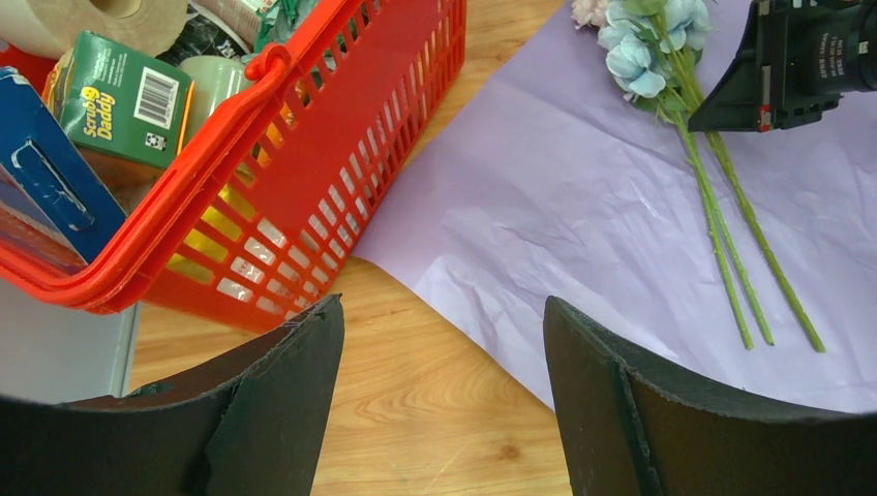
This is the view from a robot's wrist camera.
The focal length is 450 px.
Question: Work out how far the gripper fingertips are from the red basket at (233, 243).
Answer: Roughly 17.5 centimeters.

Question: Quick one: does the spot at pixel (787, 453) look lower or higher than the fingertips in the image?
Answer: Lower.

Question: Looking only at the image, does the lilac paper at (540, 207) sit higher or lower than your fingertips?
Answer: Higher.

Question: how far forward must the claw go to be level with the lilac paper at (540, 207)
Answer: Roughly 23.1 centimeters.

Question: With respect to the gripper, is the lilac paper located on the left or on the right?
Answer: Right.

